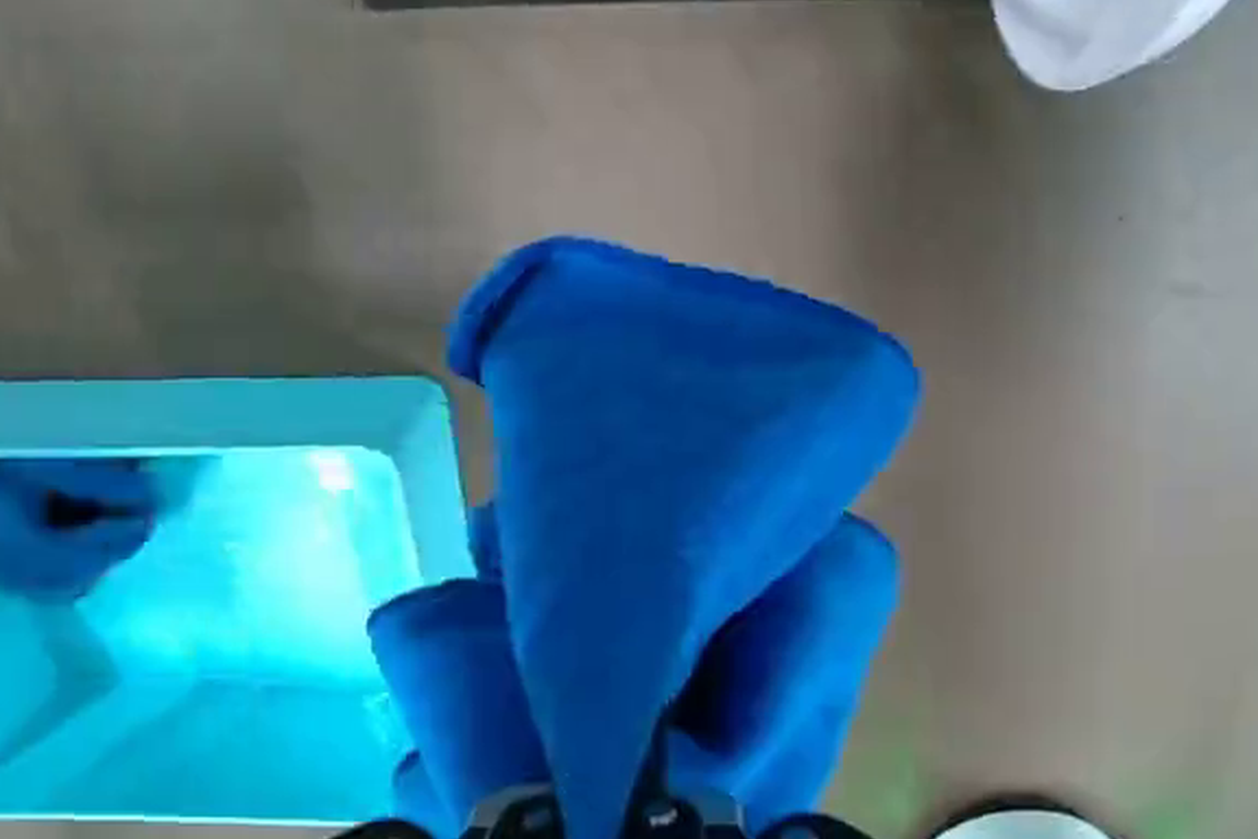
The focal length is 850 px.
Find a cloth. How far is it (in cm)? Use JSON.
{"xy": [695, 420], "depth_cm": 14.9}
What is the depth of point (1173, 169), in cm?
38.5
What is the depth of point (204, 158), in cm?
40.7
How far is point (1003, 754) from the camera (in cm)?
55.6
